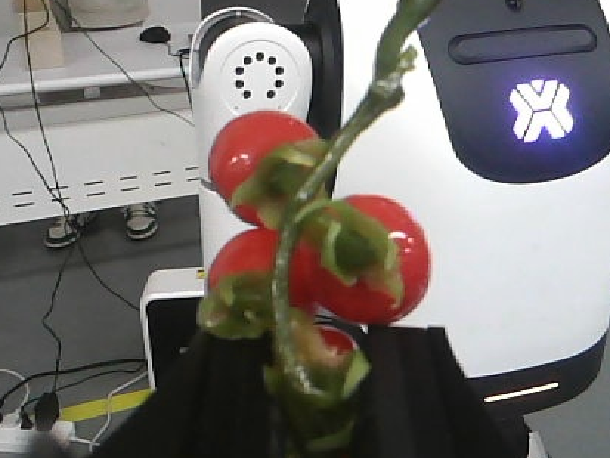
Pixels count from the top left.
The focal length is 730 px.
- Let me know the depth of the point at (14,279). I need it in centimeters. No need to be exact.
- About 249 cm.
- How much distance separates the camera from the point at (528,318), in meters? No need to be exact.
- Looks like 0.66 m.
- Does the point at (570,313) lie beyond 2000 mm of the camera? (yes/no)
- no
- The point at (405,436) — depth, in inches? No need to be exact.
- It's about 4 in away.
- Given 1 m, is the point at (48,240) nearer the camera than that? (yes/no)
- no
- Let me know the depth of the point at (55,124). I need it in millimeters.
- Close to 2045 mm.
